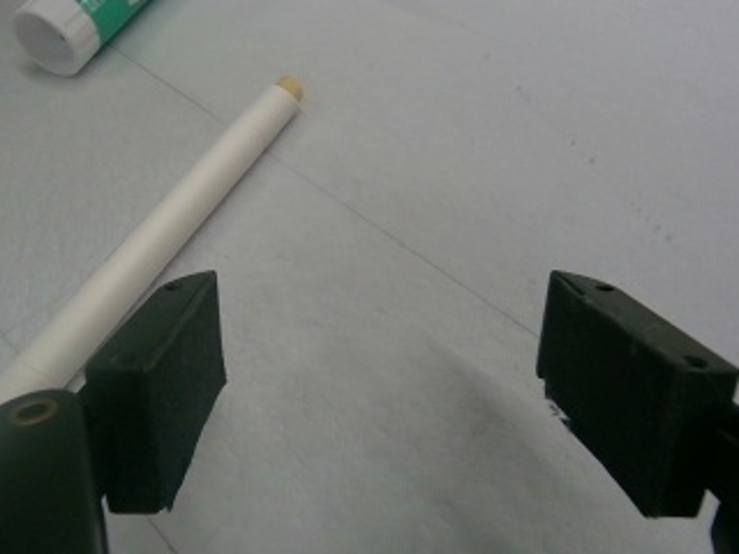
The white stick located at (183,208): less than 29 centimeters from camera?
Yep.
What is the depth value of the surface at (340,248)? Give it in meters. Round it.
~0.15 meters.
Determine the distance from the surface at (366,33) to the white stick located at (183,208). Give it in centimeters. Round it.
~12 centimeters.
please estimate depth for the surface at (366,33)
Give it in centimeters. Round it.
~21 centimeters.
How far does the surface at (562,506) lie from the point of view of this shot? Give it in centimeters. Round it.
~11 centimeters.
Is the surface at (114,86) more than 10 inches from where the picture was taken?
Nope.
